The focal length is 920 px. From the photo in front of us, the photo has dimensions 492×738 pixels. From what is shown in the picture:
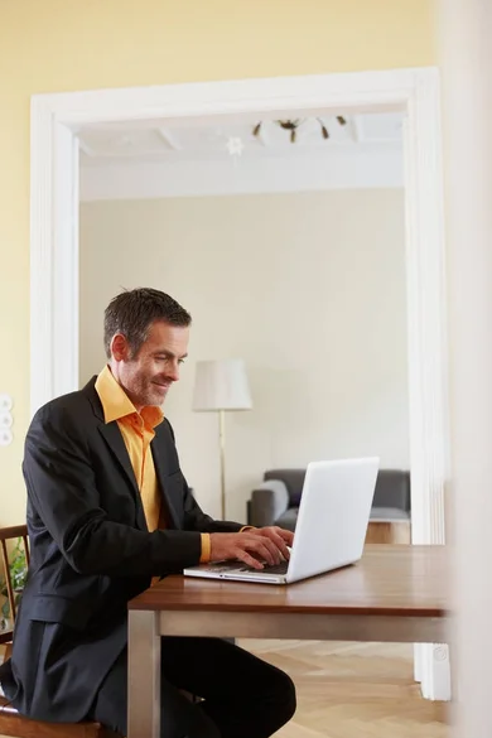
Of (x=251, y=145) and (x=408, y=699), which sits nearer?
(x=408, y=699)

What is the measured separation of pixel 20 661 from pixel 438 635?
90 cm

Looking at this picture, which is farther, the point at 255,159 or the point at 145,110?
the point at 255,159

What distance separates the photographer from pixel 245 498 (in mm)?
7608

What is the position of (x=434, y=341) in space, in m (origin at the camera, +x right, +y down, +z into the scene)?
(0.79, -0.12, 3.83)

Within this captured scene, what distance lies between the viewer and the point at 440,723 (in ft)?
11.3

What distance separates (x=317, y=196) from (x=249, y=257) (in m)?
0.77

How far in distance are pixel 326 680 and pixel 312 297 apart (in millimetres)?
4041

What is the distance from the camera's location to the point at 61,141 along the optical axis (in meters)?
4.15

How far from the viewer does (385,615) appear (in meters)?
1.55

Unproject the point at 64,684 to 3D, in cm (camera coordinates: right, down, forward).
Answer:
(-37, 64, 186)

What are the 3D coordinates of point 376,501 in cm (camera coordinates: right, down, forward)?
(100, 102, 707)

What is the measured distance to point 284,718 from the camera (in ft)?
7.03

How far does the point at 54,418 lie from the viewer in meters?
2.02

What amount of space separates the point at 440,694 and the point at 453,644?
3484mm

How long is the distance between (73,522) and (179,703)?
0.41 metres

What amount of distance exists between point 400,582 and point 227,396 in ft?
16.8

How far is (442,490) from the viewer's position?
12.5ft

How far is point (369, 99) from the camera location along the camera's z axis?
3942 mm

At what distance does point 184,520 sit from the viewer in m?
2.39

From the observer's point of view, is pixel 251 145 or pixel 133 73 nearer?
pixel 133 73
